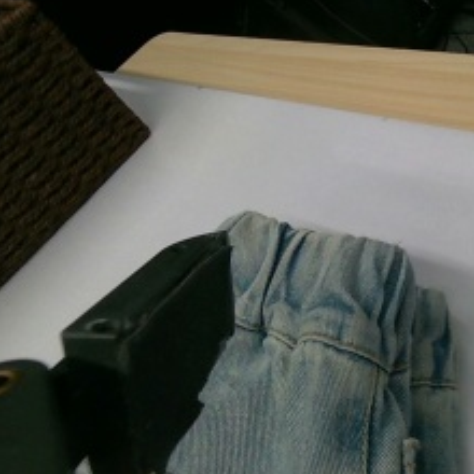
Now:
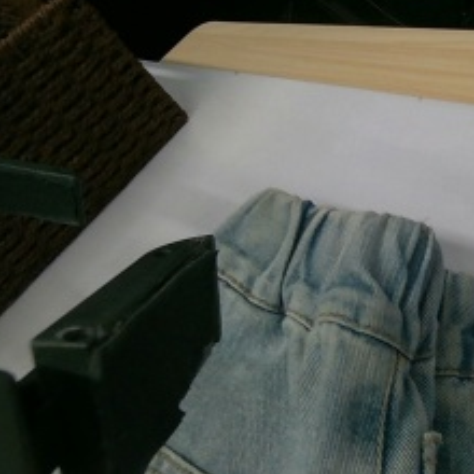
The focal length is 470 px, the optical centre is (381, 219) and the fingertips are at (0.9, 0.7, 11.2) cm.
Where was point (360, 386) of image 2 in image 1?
[345, 400]
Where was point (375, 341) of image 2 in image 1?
[358, 357]
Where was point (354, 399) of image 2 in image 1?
[340, 412]
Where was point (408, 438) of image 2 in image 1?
[389, 445]
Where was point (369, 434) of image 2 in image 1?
[354, 443]
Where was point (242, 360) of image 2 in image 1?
[226, 378]
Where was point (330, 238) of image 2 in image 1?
[309, 259]
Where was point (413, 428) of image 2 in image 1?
[394, 436]
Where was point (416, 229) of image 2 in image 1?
[391, 251]
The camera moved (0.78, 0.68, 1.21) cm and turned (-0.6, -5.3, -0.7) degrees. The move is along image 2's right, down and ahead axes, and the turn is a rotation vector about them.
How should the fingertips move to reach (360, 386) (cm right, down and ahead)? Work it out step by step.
In image 1: (345, 400)
Lens distortion: small
Without the rotation = (345, 400) rotated by (0.6, 5.3, 0.7) degrees = (386, 394)
Disparity in x = 386 - 360 = 26 px
Pixels from centre = 386 - 381 = 5 px
Depth = (focal length × move right - pixels from centre × move ahead) / disparity = (470 × 0.78 - 5 × 1.21) / 26 = (366.6 - 6.05) / 26 = 360.55 / 26 = 13.9 cm
Right of the camera = (x - centre x) × depth / focal length = (360 - 381) × 13.9 / 470 = -0.6 cm
Down from the camera = (y - centre y) × depth / focal length = (386 - 219) × 13.9 / 470 = 4.9 cm
Offset = (right, down, depth) - fingertips = (-0.6, 4.9, 13.9) - (0.9, 0.7, 11.2) = (-1.5, 4.2, 2.7) cm
Between the fingers? no
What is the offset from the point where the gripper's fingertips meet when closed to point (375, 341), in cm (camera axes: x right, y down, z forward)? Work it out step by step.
In image 1: (358, 357)
Lens distortion: small
Without the rotation = (358, 357) rotated by (0.6, 5.3, 0.7) degrees = (400, 352)
Disparity in x = 400 - 375 = 25 px
Pixels from centre = 400 - 381 = 19 px
Depth = (focal length × move right - pixels from centre × move ahead) / disparity = (470 × 0.78 - 19 × 1.21) / 25 = (366.6 - 22.99) / 25 = 343.61 / 25 = 13.7 cm
Right of the camera = (x - centre x) × depth / focal length = (375 - 381) × 13.7 / 470 = -0.2 cm
Down from the camera = (y - centre y) × depth / focal length = (341 - 219) × 13.7 / 470 = 3.6 cm
Offset = (right, down, depth) - fingertips = (-0.2, 3.6, 13.7) - (0.9, 0.7, 11.2) = (-1.1, 2.9, 2.5) cm
Between the fingers? no
